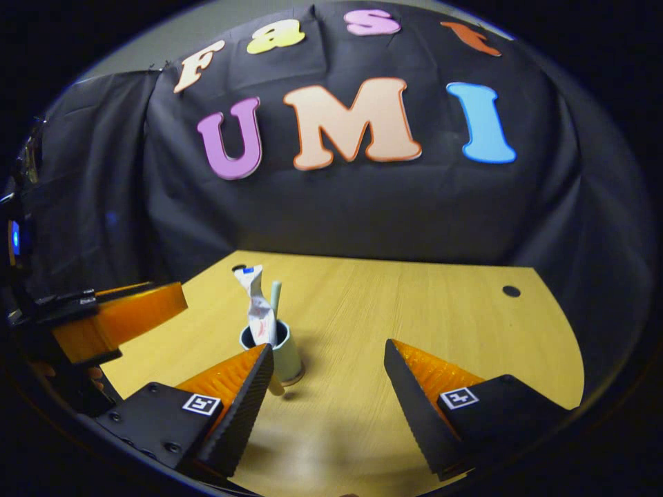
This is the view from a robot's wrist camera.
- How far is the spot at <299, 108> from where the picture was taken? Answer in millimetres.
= 547
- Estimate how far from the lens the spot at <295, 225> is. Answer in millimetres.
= 741
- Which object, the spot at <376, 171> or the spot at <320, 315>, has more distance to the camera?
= spot at <376, 171>
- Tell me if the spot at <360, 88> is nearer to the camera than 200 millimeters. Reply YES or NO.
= NO
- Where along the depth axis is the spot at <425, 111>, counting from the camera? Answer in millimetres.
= 471
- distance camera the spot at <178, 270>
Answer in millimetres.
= 917
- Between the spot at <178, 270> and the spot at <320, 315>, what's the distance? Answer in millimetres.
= 855
